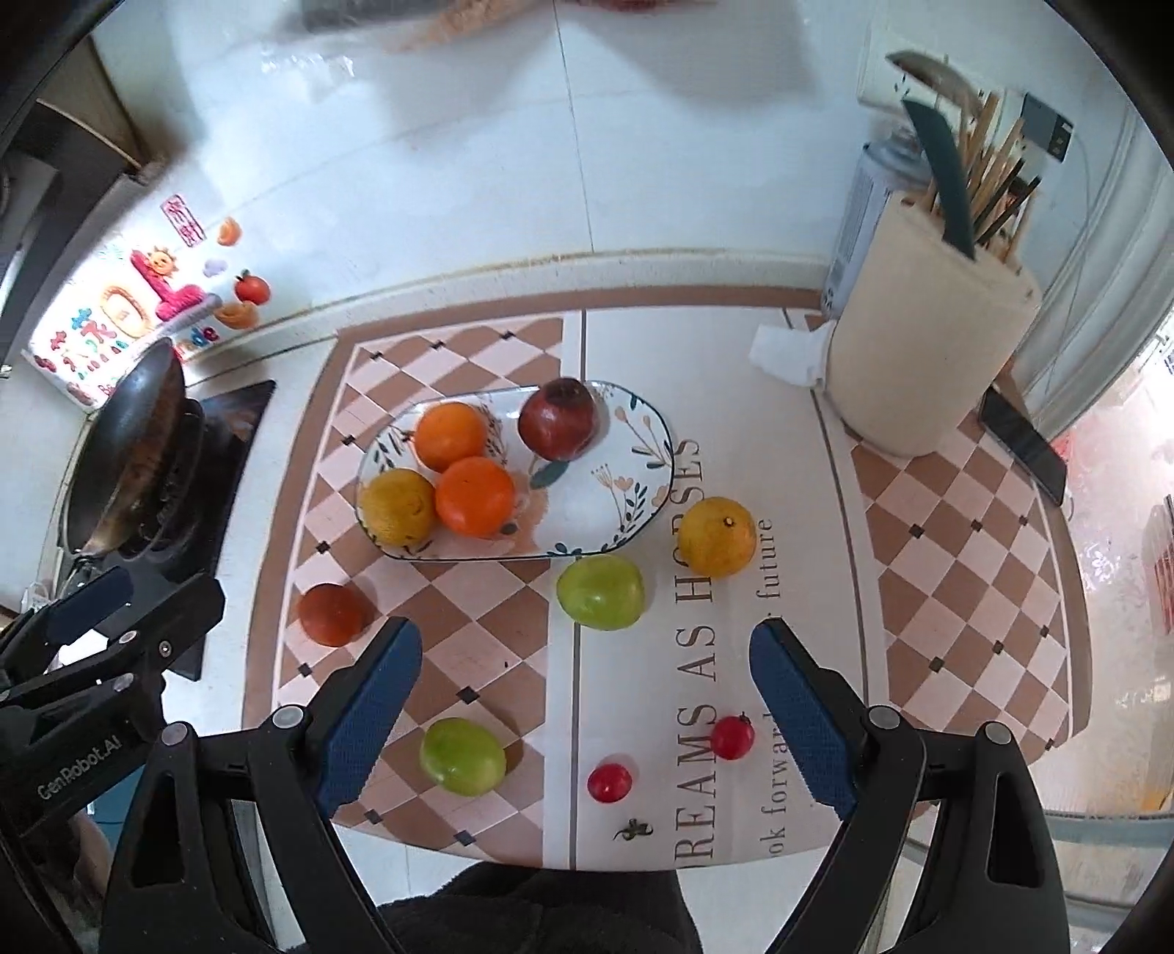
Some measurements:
Assuming the lens faces north, is the yellow fruit at (715,534) east or west of the orange at (475,492)?
Answer:
east
After rotating this photo by 180 degrees, is the orange at (475,492) to the left or right of the yellow fruit at (715,534)?
Answer:
right
